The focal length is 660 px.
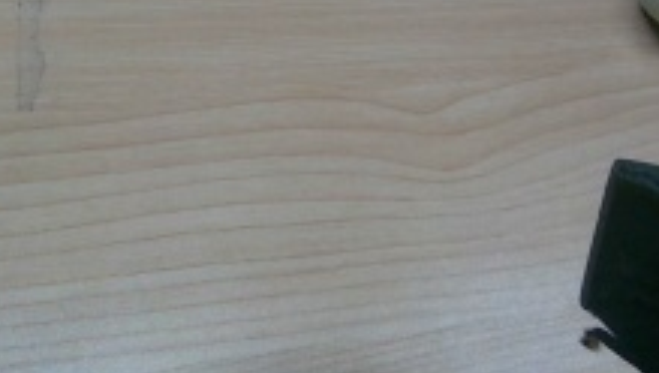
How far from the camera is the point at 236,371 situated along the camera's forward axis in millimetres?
136

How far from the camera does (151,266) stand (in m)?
0.151

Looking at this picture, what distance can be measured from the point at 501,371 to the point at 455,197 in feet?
0.170

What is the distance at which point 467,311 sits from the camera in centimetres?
15.8

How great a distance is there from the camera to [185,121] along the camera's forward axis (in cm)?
19.0

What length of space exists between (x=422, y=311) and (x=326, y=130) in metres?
0.065

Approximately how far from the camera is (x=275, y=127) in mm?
195

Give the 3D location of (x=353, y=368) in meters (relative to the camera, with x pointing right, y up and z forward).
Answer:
(0.004, -0.038, 0.142)

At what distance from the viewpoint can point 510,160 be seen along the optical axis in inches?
7.86

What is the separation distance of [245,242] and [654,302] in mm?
94

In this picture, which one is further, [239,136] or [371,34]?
[371,34]

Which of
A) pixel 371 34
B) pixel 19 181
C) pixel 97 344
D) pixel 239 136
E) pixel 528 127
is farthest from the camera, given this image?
pixel 371 34

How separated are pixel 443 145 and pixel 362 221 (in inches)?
1.67

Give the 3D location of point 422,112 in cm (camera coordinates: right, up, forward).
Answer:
(2.8, 2.3, 21.0)

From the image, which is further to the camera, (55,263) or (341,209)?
(341,209)

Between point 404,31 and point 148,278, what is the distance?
0.142 m

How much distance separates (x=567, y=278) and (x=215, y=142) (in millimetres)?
97

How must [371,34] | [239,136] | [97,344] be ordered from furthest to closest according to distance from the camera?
[371,34] > [239,136] > [97,344]

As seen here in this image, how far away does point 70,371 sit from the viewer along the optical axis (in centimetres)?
12.9

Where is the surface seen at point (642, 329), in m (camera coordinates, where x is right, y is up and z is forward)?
(0.039, -0.018, 0.091)

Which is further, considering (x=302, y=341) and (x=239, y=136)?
(x=239, y=136)

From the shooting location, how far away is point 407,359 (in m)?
0.146

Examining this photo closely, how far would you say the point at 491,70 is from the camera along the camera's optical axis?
9.21 inches
